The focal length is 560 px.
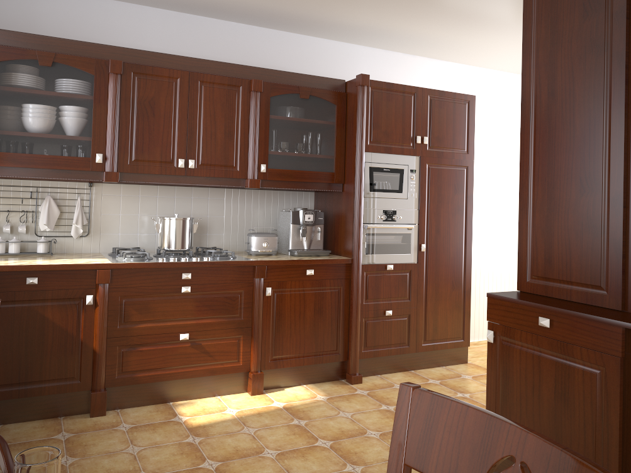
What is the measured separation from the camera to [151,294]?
10.4 ft

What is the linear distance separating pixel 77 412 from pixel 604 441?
252 cm

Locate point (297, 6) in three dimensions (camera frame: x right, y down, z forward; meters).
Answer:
(-0.11, -1.49, 3.50)

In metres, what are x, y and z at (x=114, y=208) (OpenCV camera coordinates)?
(-1.29, -0.18, 3.59)

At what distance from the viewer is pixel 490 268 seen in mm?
5083

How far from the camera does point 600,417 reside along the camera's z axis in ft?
6.58

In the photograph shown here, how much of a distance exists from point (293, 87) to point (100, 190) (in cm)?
141

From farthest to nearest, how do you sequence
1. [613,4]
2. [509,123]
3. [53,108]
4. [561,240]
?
[509,123], [53,108], [561,240], [613,4]

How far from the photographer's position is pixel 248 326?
11.3 feet

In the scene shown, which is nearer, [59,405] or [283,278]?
[59,405]

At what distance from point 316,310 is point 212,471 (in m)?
1.35

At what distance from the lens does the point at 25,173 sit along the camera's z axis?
2948 mm

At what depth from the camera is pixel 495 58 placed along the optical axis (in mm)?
4586

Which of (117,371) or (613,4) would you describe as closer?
(613,4)

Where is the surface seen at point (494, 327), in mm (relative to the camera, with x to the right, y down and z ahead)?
(771, 390, 2440)

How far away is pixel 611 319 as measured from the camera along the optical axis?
1.94m

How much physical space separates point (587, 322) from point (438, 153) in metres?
2.19

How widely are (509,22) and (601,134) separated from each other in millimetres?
1895

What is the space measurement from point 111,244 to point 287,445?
67.8 inches

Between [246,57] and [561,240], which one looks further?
[246,57]

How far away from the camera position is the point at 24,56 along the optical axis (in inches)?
113

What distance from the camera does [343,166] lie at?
12.5ft

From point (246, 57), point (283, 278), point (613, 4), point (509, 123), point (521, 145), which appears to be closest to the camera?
point (613, 4)
